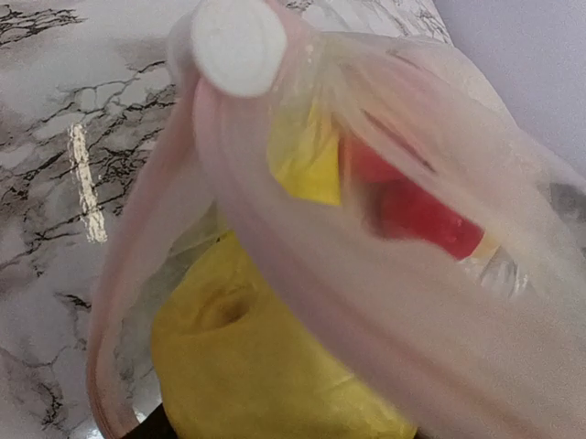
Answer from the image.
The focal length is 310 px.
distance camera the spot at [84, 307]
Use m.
around 0.102 meters
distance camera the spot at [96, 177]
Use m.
around 0.111 meters
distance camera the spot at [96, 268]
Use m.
around 0.108 meters
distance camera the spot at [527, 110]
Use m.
around 0.410 meters
